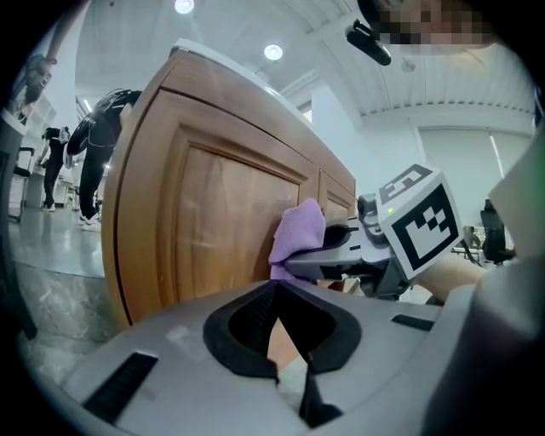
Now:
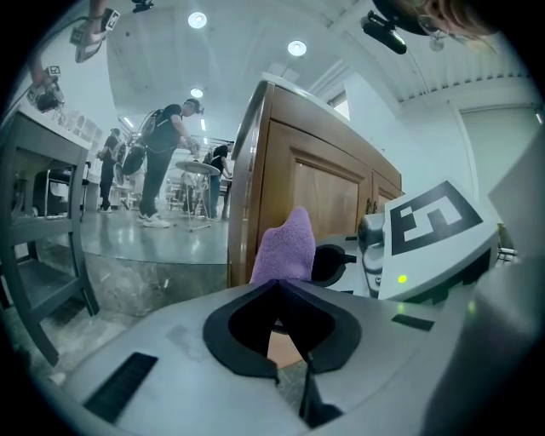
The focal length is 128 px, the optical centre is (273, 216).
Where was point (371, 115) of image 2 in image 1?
[332, 125]
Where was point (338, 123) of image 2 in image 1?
[275, 104]
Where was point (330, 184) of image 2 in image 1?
[251, 183]
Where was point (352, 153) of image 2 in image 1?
[291, 144]
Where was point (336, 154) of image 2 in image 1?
[264, 141]
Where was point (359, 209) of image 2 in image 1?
hidden
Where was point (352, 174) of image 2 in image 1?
[290, 171]
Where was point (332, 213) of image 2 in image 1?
[253, 225]
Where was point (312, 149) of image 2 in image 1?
[219, 129]
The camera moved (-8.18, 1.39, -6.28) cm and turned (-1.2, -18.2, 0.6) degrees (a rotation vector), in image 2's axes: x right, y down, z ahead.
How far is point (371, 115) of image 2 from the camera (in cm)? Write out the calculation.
Match in image 1: (332, 125)
Lens distortion: too large to triangulate
Estimated depth ≈ 198.2 cm
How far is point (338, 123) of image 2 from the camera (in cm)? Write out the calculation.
Match in image 1: (275, 104)
Lens distortion: too large to triangulate
Estimated depth ≈ 21.2 cm
